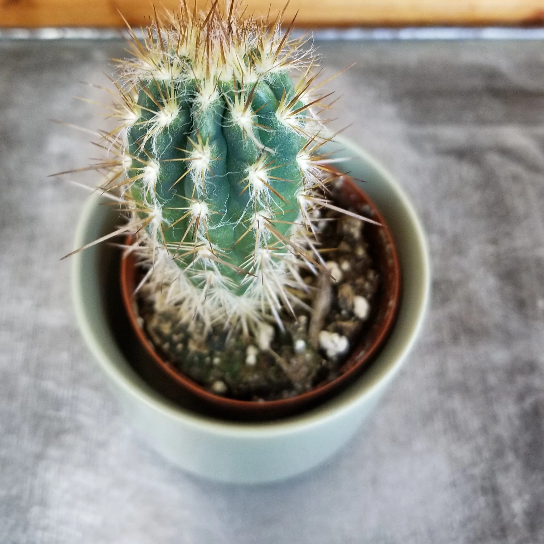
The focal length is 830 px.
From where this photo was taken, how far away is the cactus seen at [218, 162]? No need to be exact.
Estimated at 0.16m.
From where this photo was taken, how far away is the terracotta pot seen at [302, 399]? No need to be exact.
Estimated at 0.19m.
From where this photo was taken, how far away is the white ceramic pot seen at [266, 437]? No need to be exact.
Estimated at 0.18m.
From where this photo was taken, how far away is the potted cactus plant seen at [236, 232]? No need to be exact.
Estimated at 0.17m.
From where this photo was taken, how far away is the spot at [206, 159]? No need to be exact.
Estimated at 0.16m.
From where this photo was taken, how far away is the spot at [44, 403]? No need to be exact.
Estimated at 0.24m.
